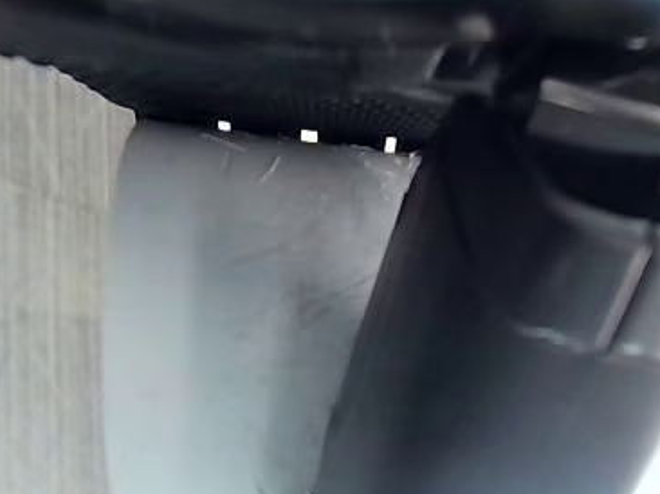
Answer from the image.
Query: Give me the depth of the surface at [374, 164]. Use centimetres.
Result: 10.3 centimetres.
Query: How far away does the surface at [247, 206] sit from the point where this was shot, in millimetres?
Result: 96 millimetres.
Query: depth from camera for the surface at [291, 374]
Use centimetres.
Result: 9.3 centimetres.
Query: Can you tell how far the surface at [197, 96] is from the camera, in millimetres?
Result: 80 millimetres.
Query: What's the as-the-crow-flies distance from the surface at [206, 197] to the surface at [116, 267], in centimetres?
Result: 1.9 centimetres.
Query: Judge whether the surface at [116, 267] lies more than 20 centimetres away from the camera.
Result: No.
